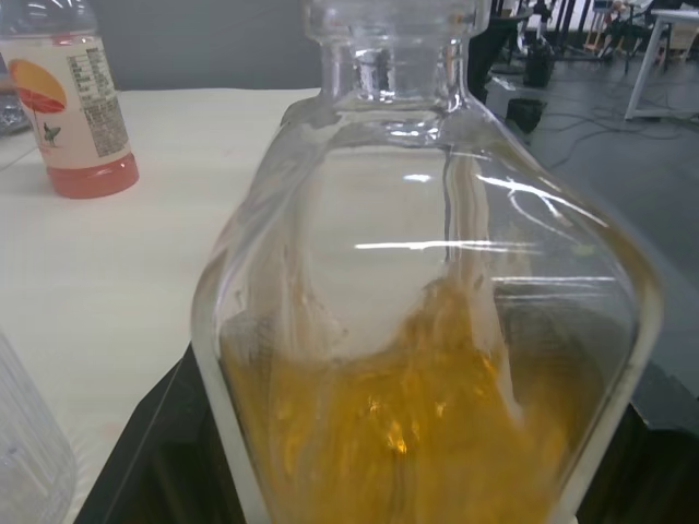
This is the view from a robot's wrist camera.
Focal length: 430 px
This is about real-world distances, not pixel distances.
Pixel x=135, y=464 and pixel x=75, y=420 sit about 5 inches from each other.
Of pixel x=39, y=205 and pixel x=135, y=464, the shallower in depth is pixel x=135, y=464.
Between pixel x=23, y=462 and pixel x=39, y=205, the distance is 10 inches.
